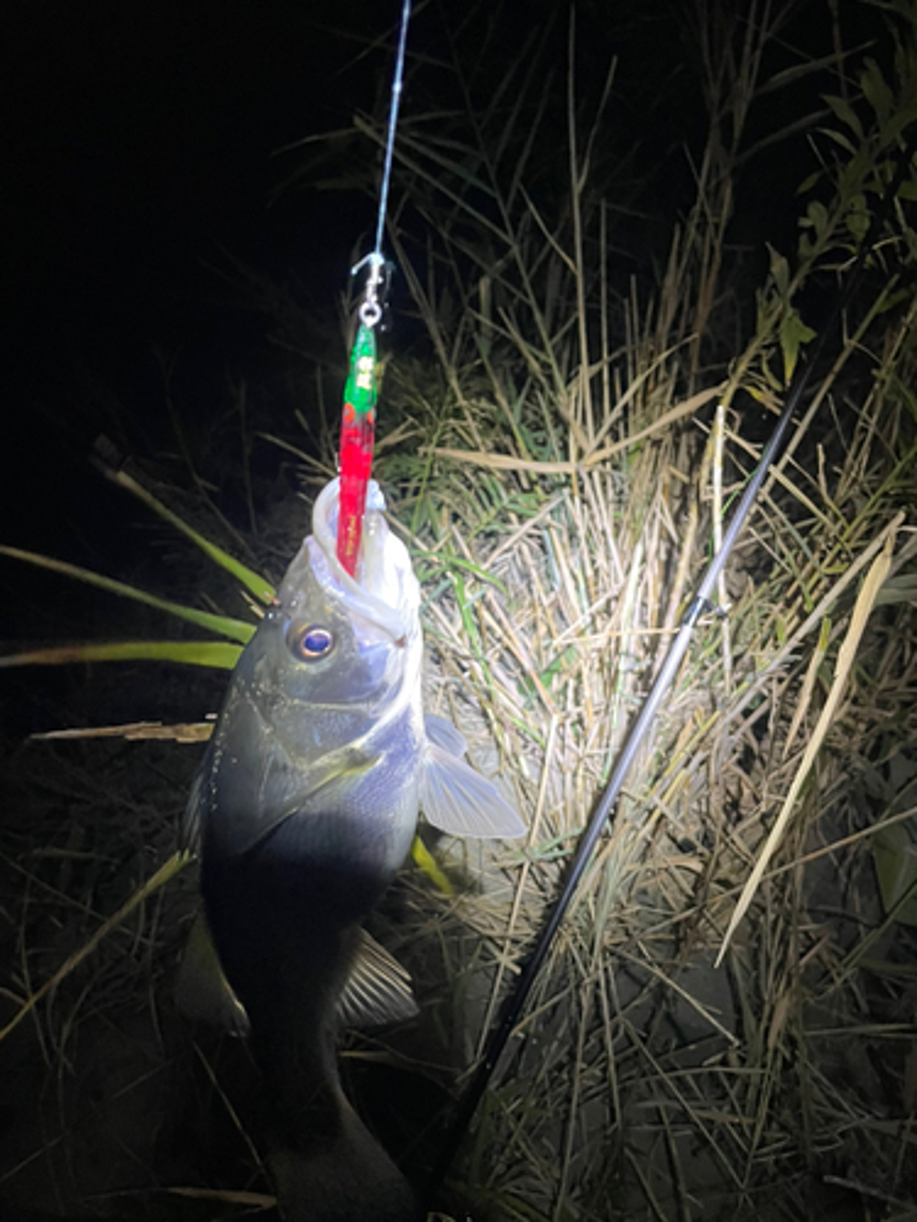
The estimated depth of the fishing lure from the camera is 241 mm.
The z-distance from the camera to the spot at pixel [306, 761] is 270 mm.
Measured from the camera, the spot at pixel [306, 959] is 280 mm away.
From where the picture was taken, the spot at pixel [279, 707] is about 266 mm away.
By my estimate, the spot at pixel [336, 648] is 257 mm from the camera.
The 3D distance between the fishing lure @ [355, 446] and the spot at pixel [336, 648] comes to 68 mm.
